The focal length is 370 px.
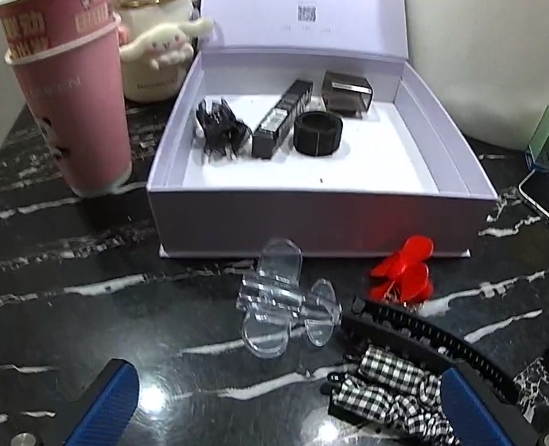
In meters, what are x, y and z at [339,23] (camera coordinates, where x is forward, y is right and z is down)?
(0.353, 0.066, -0.215)

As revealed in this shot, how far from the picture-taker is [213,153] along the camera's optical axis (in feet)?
1.03

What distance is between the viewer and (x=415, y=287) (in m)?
0.20

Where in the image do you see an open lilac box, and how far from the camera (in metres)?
(319, 216), 0.220 metres

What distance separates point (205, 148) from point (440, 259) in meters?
0.21

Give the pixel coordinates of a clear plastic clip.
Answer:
[285, 304]

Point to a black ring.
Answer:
(319, 134)

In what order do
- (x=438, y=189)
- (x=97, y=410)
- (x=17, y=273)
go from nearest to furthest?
(x=97, y=410) < (x=17, y=273) < (x=438, y=189)

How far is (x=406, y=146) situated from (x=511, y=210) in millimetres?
117

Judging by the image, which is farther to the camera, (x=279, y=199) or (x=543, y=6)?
(x=543, y=6)

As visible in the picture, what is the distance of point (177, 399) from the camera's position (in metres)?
0.18

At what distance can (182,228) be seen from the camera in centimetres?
22.6

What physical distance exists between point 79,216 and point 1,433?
0.17 meters

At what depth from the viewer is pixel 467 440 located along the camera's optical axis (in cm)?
7.9

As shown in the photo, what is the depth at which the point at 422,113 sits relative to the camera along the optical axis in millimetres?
327

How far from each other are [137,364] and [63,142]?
0.16 meters

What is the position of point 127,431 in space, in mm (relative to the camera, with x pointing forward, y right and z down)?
(163, -79, 108)

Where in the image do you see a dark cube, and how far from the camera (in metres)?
[347,92], 0.351 metres

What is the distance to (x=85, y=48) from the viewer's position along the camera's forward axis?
0.19m

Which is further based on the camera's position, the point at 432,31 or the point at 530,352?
the point at 432,31

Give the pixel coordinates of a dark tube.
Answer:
[282, 119]

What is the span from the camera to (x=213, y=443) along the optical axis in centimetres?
16.3

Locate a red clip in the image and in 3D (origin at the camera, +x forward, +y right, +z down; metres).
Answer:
[403, 268], at (0.211, 0.077, 0.026)
